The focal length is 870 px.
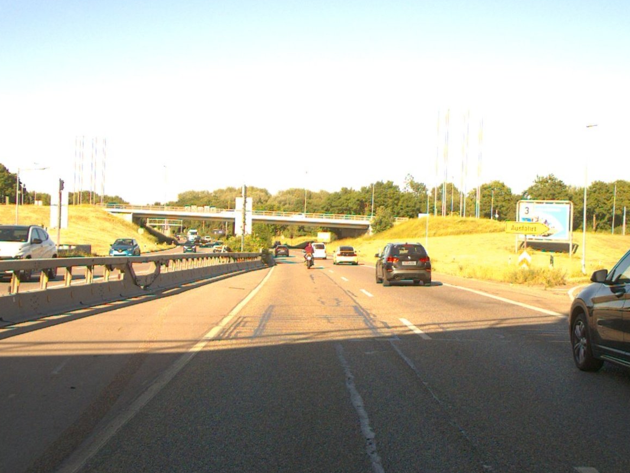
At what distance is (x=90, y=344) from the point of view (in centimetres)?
1210

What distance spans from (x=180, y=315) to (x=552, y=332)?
7.14 metres

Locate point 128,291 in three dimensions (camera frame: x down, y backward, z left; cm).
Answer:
(125, -2110, 447)

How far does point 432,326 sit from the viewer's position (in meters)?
16.1

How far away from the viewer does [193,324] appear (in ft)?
52.2

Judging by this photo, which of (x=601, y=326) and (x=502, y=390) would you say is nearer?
(x=502, y=390)

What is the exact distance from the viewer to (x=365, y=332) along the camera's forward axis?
15.2 m

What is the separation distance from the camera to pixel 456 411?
26.2 feet

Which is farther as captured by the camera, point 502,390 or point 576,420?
point 502,390

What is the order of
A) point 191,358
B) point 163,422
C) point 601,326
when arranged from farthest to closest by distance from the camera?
point 191,358 → point 601,326 → point 163,422

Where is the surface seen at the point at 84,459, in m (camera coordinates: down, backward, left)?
(1.49, -6.21, 1.62)

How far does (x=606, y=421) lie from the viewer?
7508mm

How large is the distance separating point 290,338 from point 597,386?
5887 millimetres

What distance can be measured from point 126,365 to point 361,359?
2997 millimetres

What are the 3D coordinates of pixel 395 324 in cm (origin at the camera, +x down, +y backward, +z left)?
(159, -1666, -154)

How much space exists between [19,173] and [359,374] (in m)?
56.4

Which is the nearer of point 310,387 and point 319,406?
point 319,406

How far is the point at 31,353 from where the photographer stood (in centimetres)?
1092

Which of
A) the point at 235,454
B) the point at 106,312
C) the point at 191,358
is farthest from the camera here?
the point at 106,312

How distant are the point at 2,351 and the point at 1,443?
15.1ft

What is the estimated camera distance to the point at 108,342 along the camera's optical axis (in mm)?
12623

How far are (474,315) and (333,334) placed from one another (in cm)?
572

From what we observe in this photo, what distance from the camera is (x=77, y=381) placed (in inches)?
365
